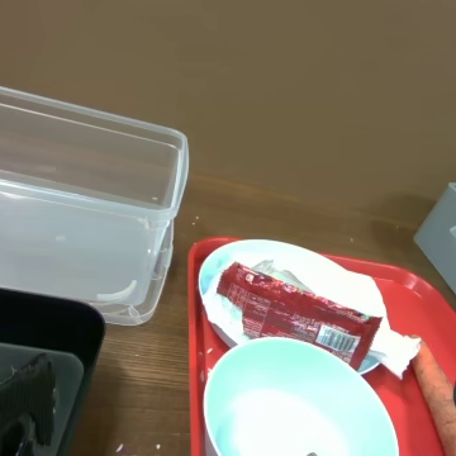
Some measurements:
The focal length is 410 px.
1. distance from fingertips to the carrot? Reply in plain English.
The carrot sits 11.6 in from the gripper's fingertips.
